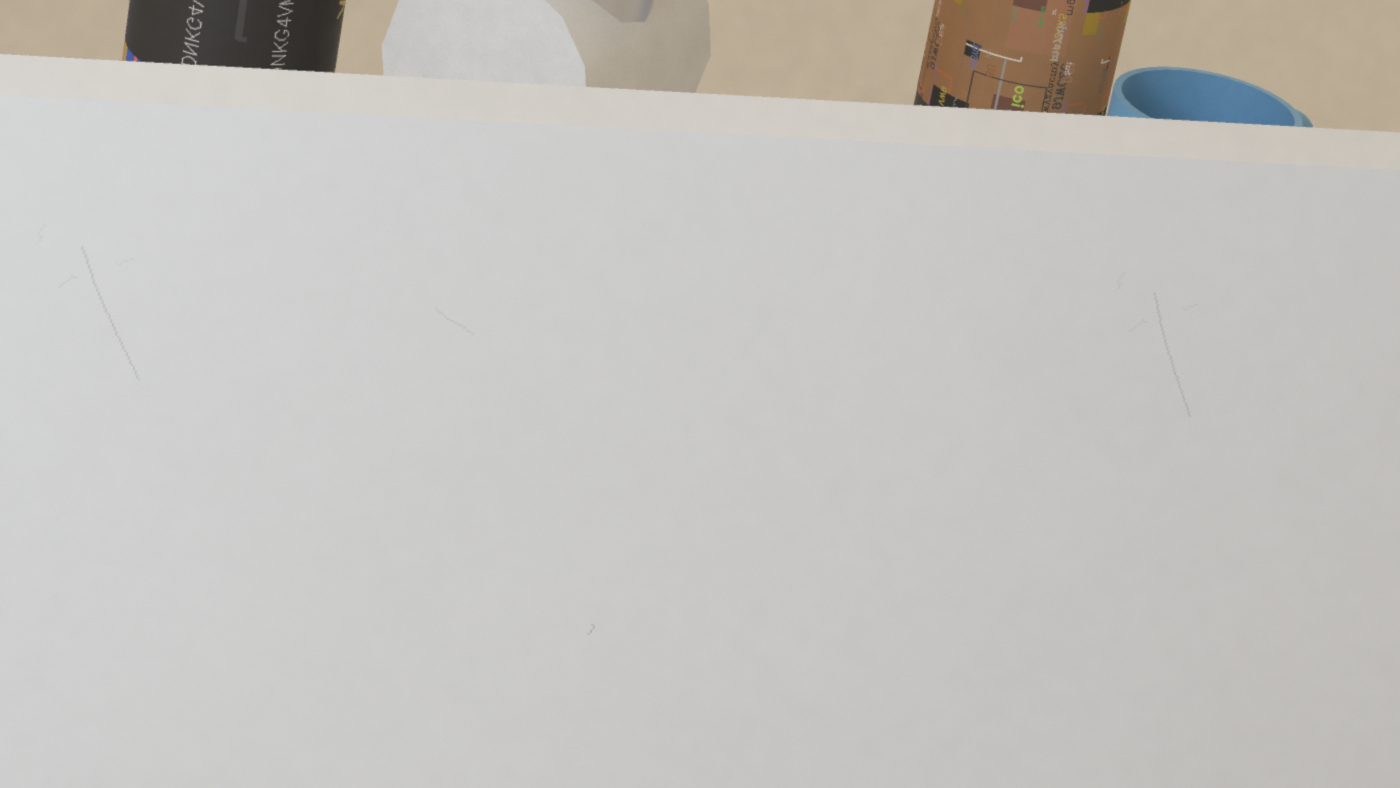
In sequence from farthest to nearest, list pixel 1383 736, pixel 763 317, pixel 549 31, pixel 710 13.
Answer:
1. pixel 710 13
2. pixel 549 31
3. pixel 1383 736
4. pixel 763 317

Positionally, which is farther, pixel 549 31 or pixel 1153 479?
pixel 549 31

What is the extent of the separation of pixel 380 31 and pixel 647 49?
2.526 metres

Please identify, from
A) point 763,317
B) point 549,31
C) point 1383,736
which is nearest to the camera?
point 763,317

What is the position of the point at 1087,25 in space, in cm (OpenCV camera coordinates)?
(15.1, -14.4, 185.0)

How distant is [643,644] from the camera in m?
0.979

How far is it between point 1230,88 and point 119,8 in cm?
234.4

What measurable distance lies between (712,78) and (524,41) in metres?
2.575

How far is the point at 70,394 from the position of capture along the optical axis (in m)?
0.917

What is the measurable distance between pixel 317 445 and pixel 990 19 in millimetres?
945

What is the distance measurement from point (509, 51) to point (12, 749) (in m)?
0.680

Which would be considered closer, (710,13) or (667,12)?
(667,12)

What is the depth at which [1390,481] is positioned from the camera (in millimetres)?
1010

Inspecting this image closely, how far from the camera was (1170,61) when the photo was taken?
4.404 meters

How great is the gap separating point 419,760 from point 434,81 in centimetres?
14.5

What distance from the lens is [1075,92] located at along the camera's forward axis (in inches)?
73.34

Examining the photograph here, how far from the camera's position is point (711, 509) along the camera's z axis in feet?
3.176

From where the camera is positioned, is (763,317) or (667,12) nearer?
(763,317)

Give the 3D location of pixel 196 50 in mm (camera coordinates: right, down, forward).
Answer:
(-177, -121, 1665)

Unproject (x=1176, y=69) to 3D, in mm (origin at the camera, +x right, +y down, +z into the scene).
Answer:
(185, -126, 1847)

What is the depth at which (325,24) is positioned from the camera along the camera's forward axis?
1679 mm

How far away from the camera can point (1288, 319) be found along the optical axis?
3.230ft

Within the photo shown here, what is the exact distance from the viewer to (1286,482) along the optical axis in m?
1.003
